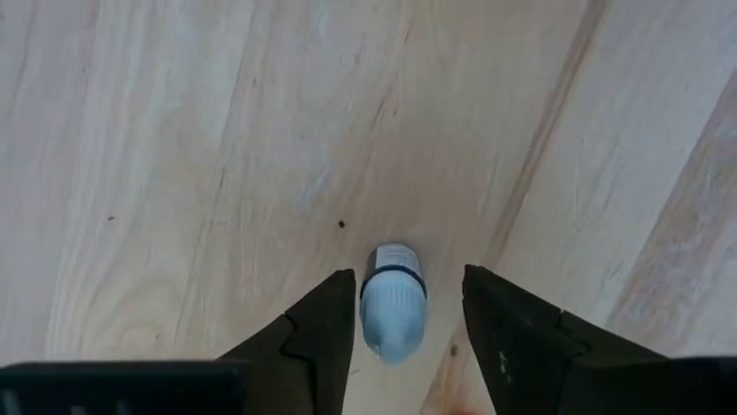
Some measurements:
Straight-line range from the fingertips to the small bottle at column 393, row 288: 14mm.
